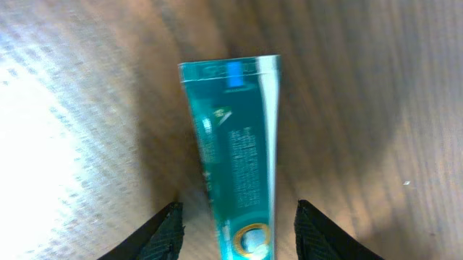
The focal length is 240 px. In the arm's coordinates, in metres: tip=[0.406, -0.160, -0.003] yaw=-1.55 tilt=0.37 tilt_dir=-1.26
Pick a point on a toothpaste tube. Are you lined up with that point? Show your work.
Toothpaste tube: at (230, 86)
Spot straight below the gripper: (231, 213)
Offset right in the picture ≈ 0.001 m
Offset up in the picture ≈ 0.051 m
Picture right, in the arm's axes = (cos(yaw), sin(yaw)) = (cos(-1.55), sin(-1.55)) = (0.021, -1.000)
Picture up, in the arm's axes = (-sin(yaw), cos(yaw)) = (1.000, 0.021)
Move = offset right × picture right + offset up × picture up = 0.001 × (0.021, -1.000) + 0.051 × (1.000, 0.021) = (0.051, 0.000) m
New position = tip + move = (0.406, -0.160) + (0.051, 0.000) = (0.457, -0.160) m
Distance to move = √(0.051² + 0.000²) = 0.051 m
Lined up (within 0.02 m)? 0.051 ≥ 0.02, so no
